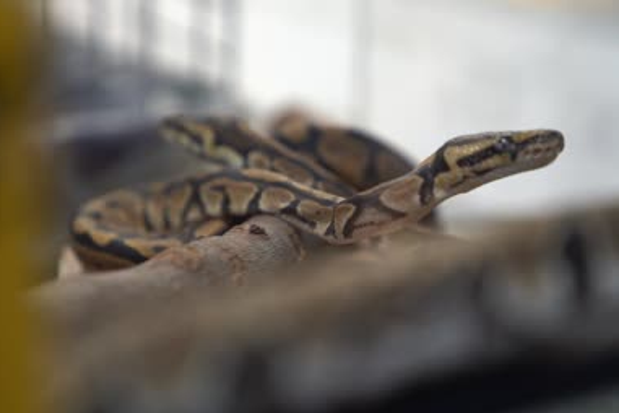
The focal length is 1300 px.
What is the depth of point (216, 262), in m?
0.421
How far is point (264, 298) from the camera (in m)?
0.410
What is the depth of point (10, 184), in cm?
28.0
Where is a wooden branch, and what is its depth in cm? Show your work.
Location: (169, 275)
Edges: (43, 314), (296, 236)
Apparent size = sqrt((296 - 43)^2 + (314 - 236)^2) = 265 px
Real size: about 8.5 cm
Depth = focal length * real size / apparent size = 1300 * 8.5 / 265 = 41.7 cm
